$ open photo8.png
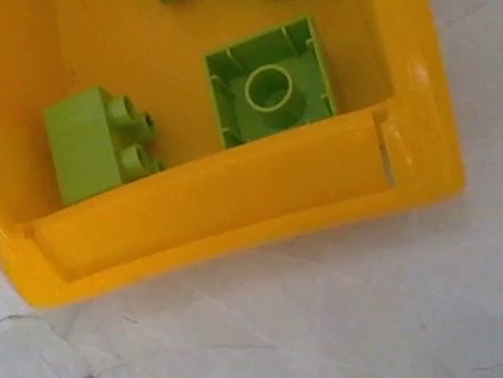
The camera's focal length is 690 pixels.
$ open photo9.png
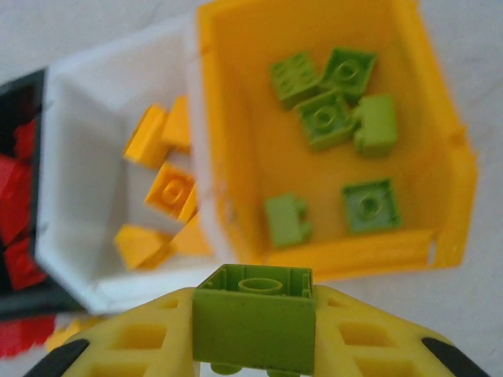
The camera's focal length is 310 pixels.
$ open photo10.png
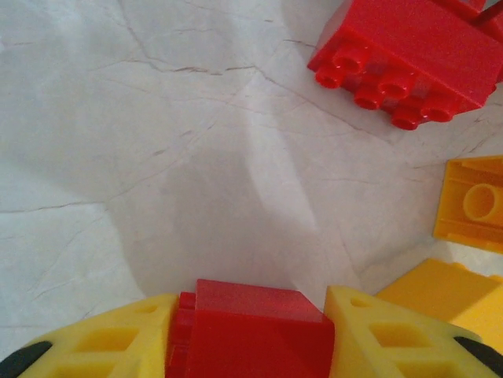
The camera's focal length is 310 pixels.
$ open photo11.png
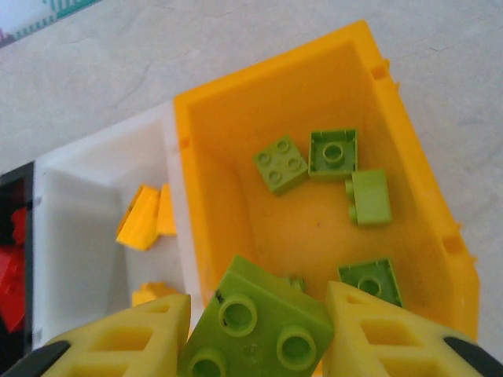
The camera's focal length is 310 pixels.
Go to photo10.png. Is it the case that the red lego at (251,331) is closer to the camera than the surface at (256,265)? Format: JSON {"answer": true}
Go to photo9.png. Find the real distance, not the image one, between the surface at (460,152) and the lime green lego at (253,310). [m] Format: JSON {"answer_m": 0.122}
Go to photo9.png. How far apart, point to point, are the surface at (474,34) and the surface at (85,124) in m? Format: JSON {"answer_m": 0.293}
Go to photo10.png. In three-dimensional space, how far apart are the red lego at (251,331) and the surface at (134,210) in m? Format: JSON {"answer_m": 0.057}
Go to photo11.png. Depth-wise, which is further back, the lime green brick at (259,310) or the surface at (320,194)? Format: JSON {"answer": "surface at (320,194)"}
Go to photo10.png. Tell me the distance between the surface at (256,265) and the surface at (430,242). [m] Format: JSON {"answer_m": 0.070}
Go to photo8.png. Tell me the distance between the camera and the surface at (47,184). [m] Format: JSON {"answer_m": 0.195}
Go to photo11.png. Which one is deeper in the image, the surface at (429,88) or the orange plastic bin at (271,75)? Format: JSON {"answer": "surface at (429,88)"}
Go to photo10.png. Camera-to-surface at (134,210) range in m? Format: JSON {"answer_m": 0.106}
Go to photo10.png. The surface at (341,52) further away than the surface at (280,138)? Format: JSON {"answer": false}
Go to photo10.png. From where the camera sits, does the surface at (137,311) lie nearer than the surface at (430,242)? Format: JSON {"answer": true}
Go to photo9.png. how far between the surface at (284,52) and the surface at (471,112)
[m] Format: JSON {"answer_m": 0.136}
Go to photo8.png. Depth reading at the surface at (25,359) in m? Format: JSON {"answer_m": 0.224}
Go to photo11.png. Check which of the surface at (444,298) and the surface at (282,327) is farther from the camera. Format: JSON {"answer": "surface at (444,298)"}
